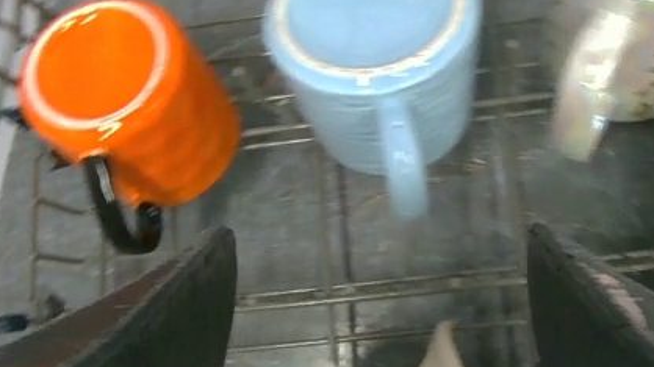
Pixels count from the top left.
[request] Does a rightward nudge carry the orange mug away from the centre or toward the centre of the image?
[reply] toward the centre
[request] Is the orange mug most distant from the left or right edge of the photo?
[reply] right
